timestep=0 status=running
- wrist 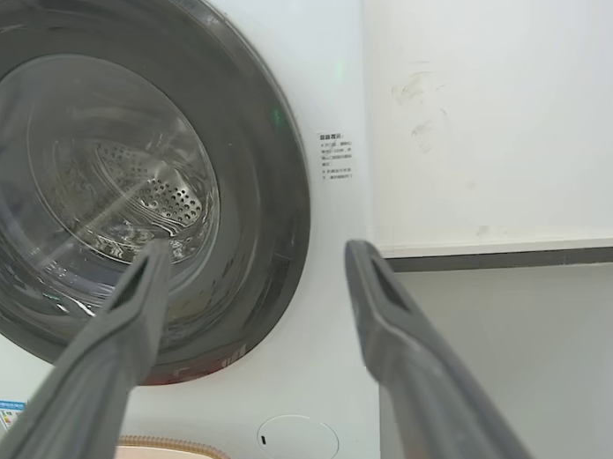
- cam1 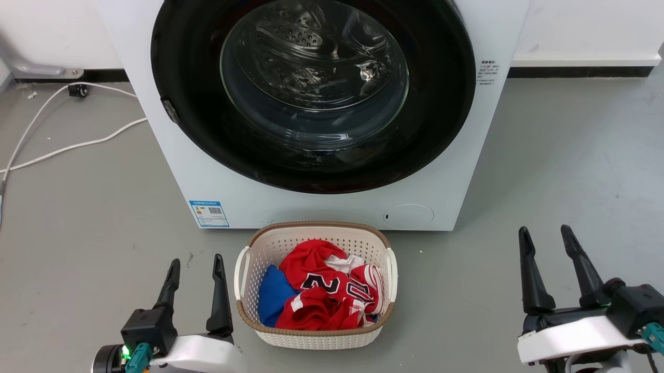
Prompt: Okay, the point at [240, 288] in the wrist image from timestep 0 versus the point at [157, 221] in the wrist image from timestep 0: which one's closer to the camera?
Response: the point at [240, 288] in the wrist image from timestep 0

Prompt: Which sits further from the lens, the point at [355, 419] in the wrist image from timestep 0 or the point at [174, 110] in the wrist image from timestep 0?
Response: the point at [355, 419] in the wrist image from timestep 0

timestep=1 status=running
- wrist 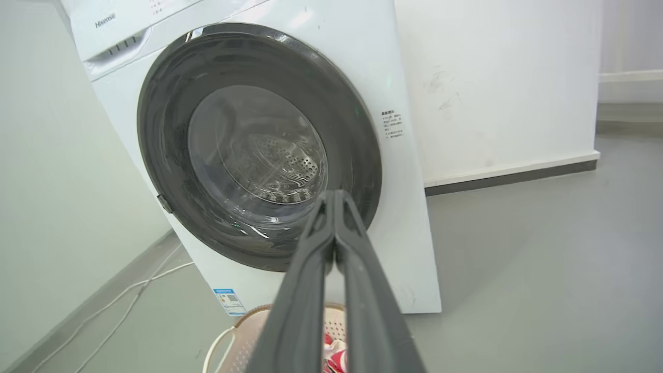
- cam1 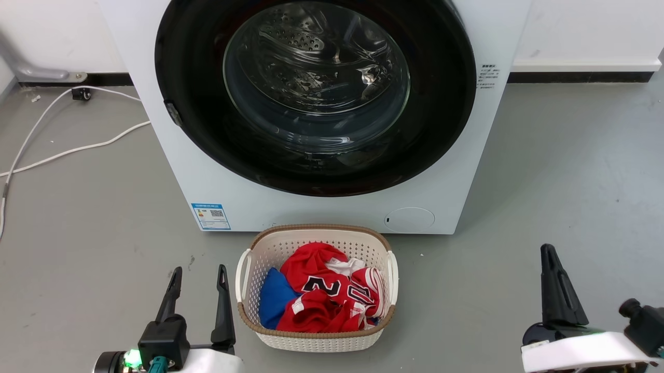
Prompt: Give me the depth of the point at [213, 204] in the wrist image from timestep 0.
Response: approx. 48.6 cm

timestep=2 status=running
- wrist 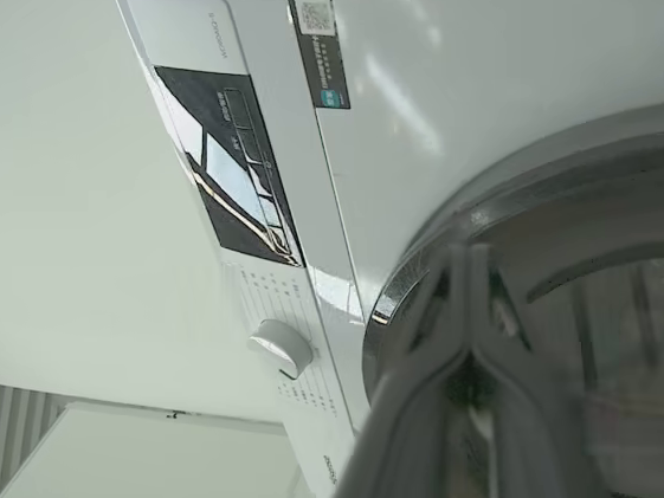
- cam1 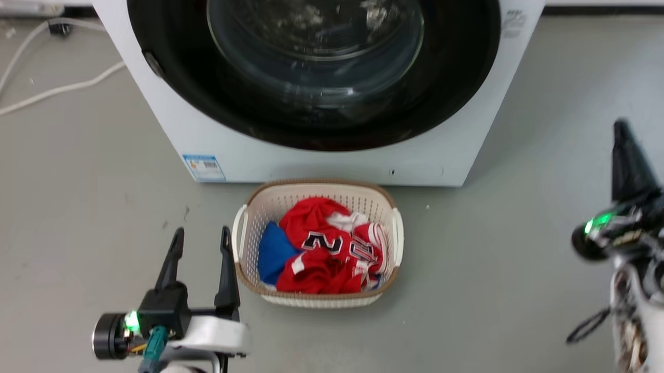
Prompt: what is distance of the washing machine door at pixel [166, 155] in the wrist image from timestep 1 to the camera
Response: approx. 52.1 cm

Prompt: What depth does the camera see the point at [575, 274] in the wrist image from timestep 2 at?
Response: approx. 35.0 cm

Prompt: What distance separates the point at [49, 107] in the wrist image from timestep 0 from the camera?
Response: approx. 45.3 cm

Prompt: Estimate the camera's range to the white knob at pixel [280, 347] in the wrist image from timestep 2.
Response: approx. 52.0 cm

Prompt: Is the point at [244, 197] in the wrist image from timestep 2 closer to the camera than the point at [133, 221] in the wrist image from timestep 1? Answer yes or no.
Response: yes

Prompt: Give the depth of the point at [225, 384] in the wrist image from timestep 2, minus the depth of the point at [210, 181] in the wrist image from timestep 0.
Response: 133.4 cm

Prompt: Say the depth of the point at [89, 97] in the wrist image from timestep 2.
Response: approx. 126.6 cm

